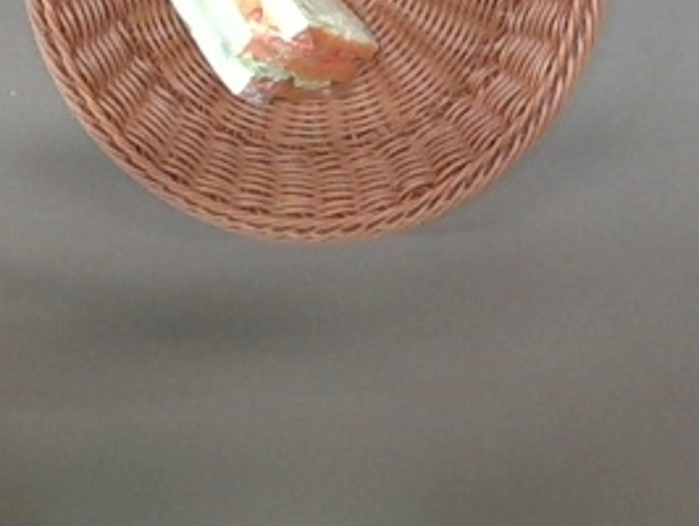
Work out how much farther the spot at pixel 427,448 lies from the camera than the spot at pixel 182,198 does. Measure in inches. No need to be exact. 5 inches
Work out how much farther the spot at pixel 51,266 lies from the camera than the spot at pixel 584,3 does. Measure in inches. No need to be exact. 4 inches
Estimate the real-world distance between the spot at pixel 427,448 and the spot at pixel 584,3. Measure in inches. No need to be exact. 12 inches
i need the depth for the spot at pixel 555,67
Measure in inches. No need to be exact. 20 inches
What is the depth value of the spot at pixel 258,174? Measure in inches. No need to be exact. 22 inches
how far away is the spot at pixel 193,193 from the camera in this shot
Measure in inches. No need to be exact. 21 inches
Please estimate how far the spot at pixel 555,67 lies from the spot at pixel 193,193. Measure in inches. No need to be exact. 8 inches
